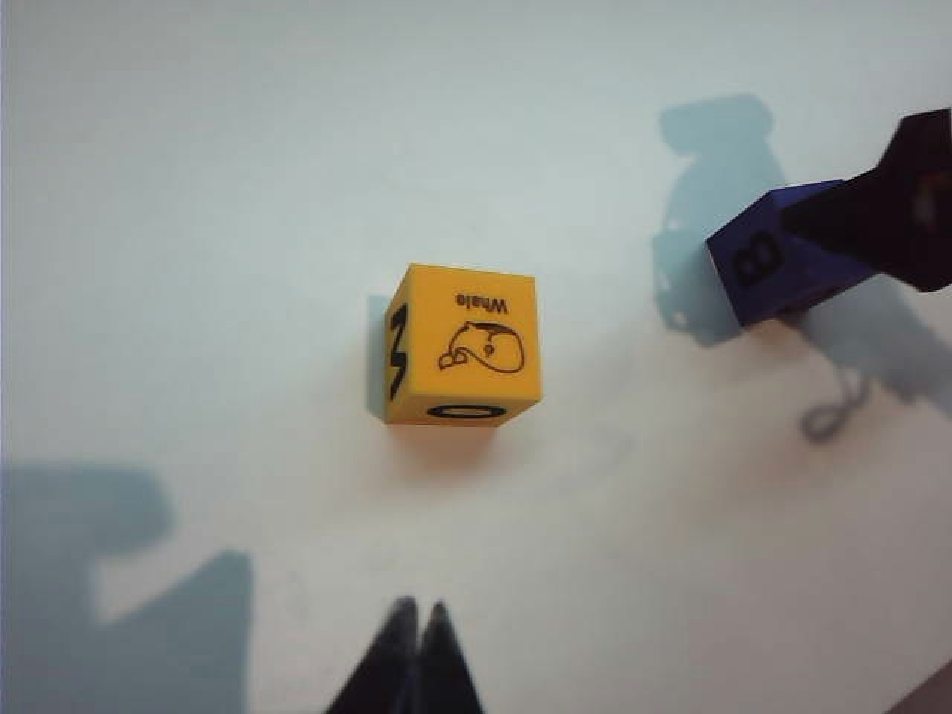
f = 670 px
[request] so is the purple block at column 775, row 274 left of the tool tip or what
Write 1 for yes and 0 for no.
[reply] 0
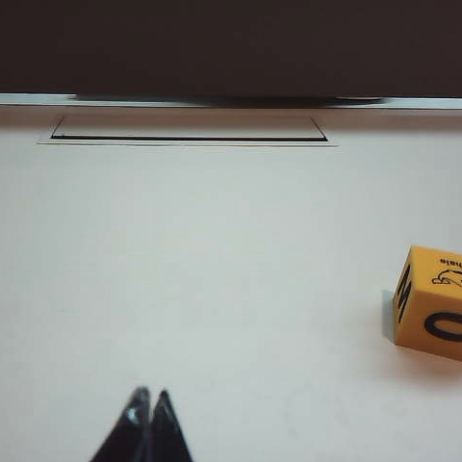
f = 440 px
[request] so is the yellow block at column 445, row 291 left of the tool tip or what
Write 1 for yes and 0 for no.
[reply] 0
